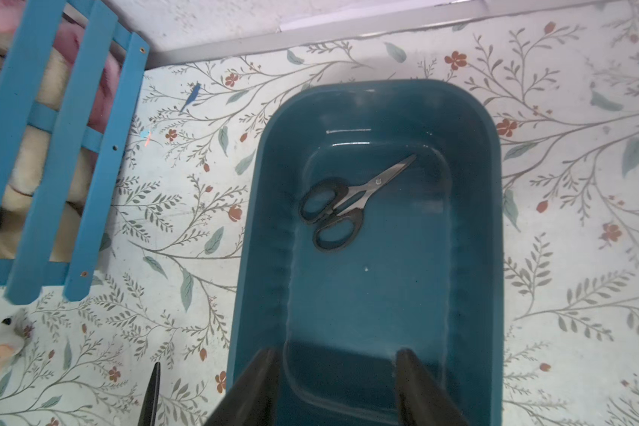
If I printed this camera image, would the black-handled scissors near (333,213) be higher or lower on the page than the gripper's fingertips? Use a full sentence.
In the camera image, the black-handled scissors near (333,213) appears higher than the gripper's fingertips.

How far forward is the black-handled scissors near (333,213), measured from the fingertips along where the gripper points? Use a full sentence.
In the gripper's forward direction, the gap from the tips to the black-handled scissors near (333,213) measures 15.3 centimetres.

